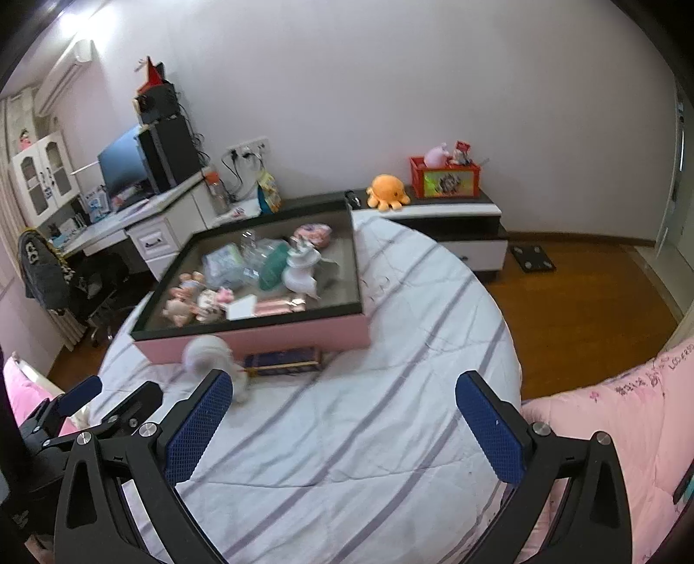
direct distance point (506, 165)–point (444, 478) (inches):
63.4
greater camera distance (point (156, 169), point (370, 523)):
point (156, 169)
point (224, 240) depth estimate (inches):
16.5
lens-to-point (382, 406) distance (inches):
8.1
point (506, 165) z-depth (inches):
46.5
